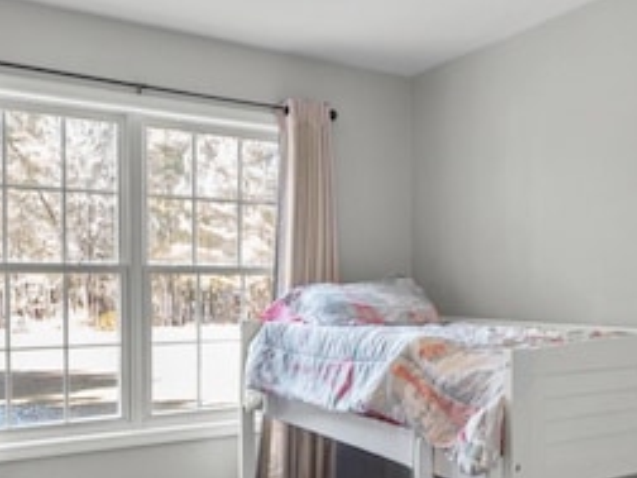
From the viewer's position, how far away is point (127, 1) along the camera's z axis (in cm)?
343

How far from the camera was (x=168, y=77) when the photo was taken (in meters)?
3.75

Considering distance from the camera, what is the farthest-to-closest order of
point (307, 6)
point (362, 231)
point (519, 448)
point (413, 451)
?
point (362, 231), point (307, 6), point (413, 451), point (519, 448)

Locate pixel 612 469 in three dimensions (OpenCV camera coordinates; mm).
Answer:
(804, 629, 1990)

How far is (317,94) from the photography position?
13.3ft

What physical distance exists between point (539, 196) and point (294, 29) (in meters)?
1.31

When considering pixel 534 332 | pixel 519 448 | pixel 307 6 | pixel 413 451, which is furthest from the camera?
pixel 307 6

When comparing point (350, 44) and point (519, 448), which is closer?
point (519, 448)

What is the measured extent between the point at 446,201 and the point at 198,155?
3.97 feet

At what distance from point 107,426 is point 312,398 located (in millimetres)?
1182

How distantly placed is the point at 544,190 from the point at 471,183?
0.55 metres

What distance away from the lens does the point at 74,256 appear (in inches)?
144

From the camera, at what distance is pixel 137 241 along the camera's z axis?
12.2ft

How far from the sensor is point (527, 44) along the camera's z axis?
3.40m

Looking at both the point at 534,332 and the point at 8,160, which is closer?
the point at 534,332

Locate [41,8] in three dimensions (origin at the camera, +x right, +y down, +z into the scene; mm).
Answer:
(-1079, -914, 3545)

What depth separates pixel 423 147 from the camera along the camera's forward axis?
418 centimetres

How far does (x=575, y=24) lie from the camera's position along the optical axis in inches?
123

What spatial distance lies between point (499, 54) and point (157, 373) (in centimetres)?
215

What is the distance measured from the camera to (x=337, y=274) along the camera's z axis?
13.0 feet

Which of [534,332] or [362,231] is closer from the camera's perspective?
[534,332]

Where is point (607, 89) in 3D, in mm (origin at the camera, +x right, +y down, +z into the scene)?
(1124, -579, 2937)

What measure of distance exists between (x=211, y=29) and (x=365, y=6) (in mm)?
782
